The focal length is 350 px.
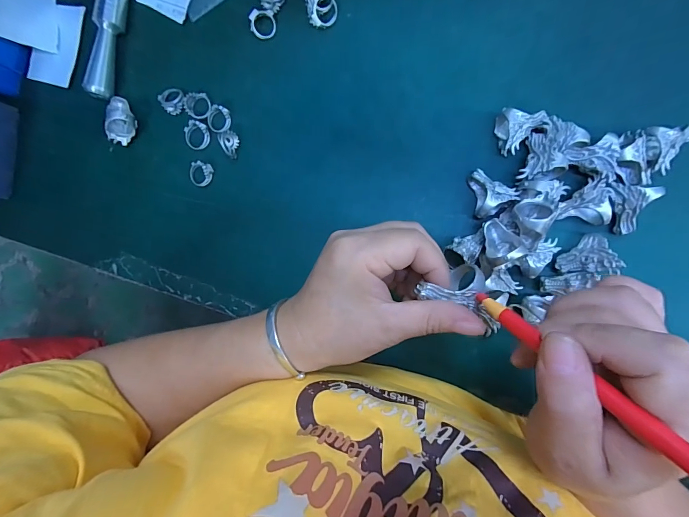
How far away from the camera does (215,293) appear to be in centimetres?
31.9

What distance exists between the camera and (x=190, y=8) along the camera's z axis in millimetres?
310

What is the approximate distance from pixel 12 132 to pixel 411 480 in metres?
0.456

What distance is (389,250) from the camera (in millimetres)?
181

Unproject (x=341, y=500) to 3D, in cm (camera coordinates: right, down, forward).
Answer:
(-0.1, 10.8, 15.2)

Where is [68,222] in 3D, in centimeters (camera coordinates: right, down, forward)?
(-27.1, -3.5, 34.7)

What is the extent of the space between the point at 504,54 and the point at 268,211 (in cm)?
22.9

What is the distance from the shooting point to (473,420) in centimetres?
21.2

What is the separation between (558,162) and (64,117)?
432 mm

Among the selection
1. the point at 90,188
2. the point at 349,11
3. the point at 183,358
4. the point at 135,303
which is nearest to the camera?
the point at 183,358

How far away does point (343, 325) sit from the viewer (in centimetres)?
18.4

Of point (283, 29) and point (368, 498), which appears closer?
point (368, 498)

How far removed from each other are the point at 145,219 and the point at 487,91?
321 millimetres

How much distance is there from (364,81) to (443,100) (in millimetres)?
68

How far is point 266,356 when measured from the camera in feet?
0.670

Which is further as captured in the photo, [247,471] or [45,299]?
[45,299]

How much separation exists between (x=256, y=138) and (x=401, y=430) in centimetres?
25.8

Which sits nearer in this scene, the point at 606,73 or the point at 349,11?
the point at 606,73

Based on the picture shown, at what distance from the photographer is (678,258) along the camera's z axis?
25.6cm

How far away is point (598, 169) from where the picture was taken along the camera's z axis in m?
0.247

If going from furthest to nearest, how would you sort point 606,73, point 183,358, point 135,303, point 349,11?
point 135,303 > point 349,11 > point 606,73 > point 183,358

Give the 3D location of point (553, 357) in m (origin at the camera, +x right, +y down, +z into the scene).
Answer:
(0.086, 0.041, 0.140)

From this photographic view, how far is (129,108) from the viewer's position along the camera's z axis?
32.2cm
